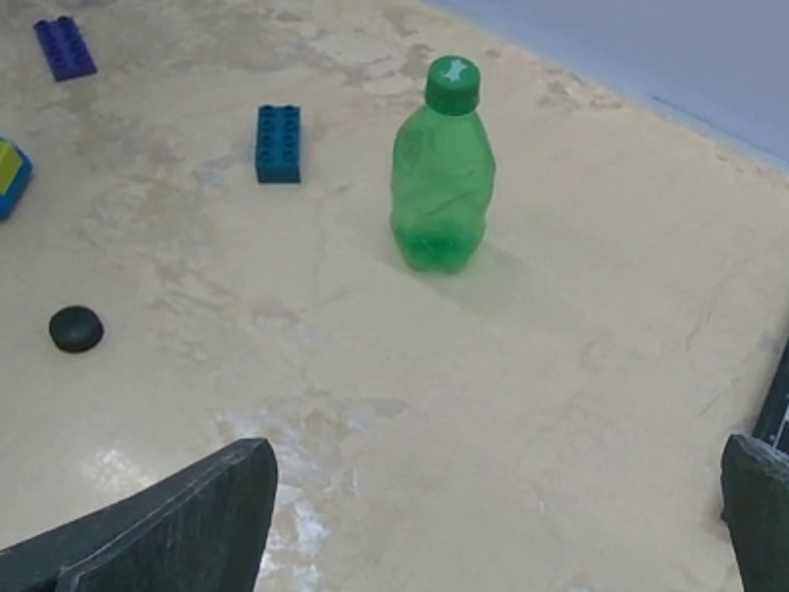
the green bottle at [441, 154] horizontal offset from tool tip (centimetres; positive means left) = 3.6
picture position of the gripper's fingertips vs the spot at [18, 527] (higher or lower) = higher
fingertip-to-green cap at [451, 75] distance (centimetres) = 33.0
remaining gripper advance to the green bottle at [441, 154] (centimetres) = 30.6
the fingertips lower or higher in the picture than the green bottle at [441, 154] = lower
